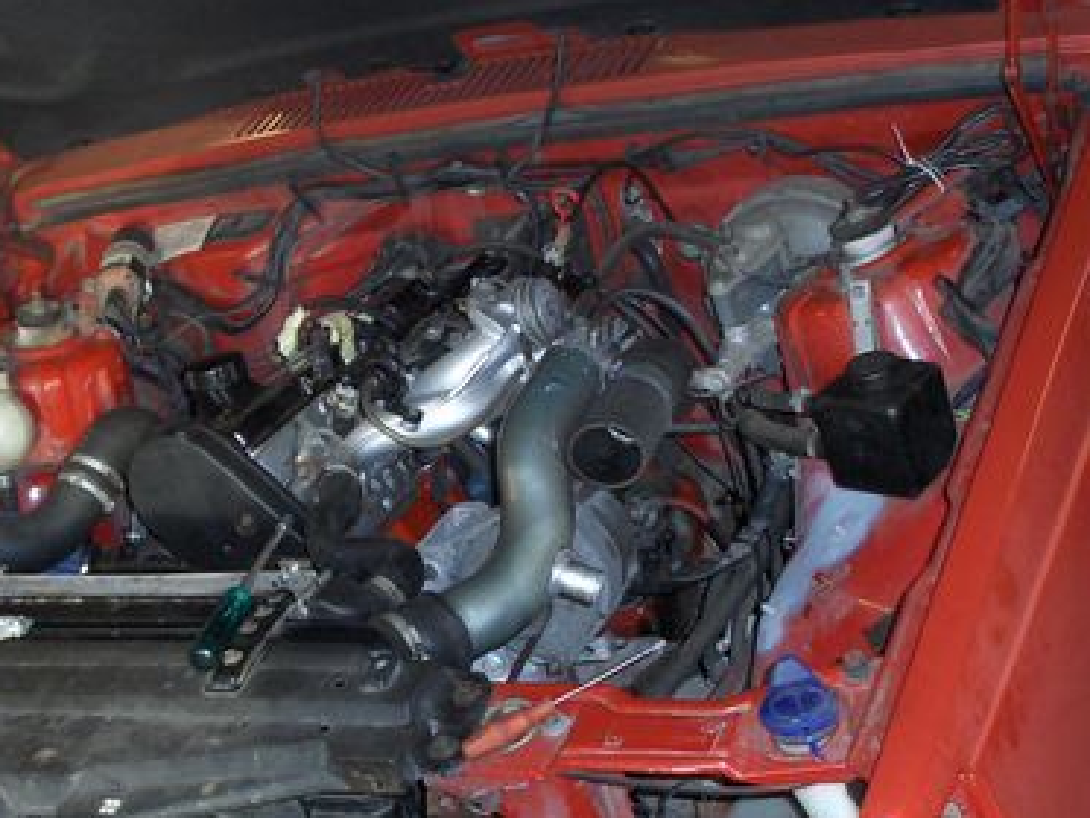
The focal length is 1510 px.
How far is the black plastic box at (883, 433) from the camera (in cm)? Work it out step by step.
Opposite edges: (809, 418), (956, 418)
Actual span ≈ 13.6 cm
Span in pixels = 956 − 809 = 147 px
Distance from the camera = focal length × actual span ÷ span in pixels = 1510 × 13.6 ÷ 147 = 139.7 cm
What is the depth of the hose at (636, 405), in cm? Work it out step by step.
Opposite edges: (670, 342), (592, 485)
Actual span ≈ 16.9 cm
Span in pixels = √((670 − 592)² + (485 − 342)²) = 163 px
Distance from the camera = focal length × actual span ÷ span in pixels = 1510 × 16.9 ÷ 163 = 156.6 cm
